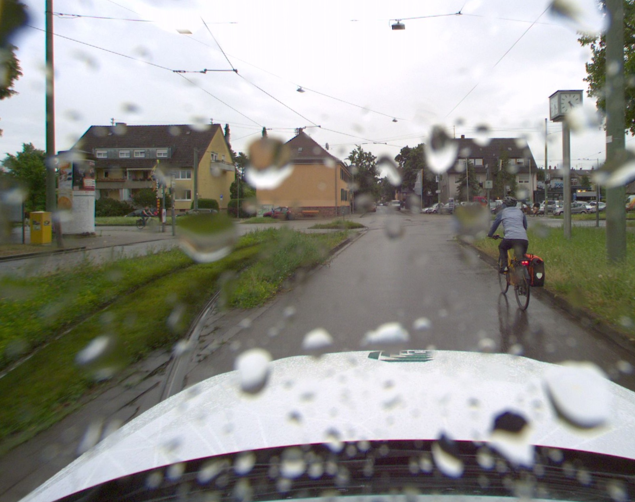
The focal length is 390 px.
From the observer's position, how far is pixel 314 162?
48.2 m

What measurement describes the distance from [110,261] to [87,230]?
535 inches

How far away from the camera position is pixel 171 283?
8.10 meters

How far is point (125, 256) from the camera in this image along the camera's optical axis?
1024cm

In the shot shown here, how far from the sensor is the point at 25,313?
5.93 m

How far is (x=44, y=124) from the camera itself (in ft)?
62.2

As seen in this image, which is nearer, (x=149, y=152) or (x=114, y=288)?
(x=114, y=288)

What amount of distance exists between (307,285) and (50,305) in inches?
144

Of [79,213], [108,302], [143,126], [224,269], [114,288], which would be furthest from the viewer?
[143,126]

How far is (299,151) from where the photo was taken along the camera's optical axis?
4969 centimetres

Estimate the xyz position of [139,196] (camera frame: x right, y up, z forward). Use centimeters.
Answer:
(-2336, 762, 5835)

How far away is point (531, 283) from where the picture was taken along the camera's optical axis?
4.93 metres

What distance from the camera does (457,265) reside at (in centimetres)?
941

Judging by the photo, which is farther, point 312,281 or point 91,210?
point 91,210

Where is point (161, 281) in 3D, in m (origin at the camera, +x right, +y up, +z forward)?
(-2.85, -0.51, 8.32)

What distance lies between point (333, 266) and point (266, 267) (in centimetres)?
206

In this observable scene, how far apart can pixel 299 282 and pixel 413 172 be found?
58745mm

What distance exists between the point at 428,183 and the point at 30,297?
2405 inches

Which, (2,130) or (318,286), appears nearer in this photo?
(318,286)

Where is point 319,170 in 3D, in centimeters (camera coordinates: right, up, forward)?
(55, 985, 4830)

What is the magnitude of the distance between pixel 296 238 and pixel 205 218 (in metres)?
31.9

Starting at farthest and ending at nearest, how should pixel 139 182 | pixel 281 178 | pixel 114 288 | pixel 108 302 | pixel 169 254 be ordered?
pixel 139 182 → pixel 281 178 → pixel 169 254 → pixel 114 288 → pixel 108 302

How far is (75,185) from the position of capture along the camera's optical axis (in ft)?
68.3
